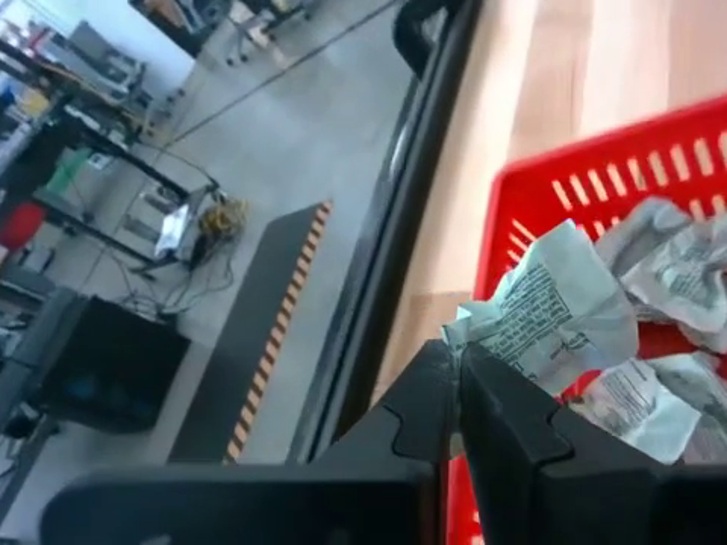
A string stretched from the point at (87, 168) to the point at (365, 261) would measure 16.4 ft.
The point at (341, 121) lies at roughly 8.5 ft from the camera.
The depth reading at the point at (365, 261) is 1.0 ft.
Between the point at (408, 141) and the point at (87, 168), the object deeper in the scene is the point at (87, 168).
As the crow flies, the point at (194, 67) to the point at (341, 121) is 12.0 ft.
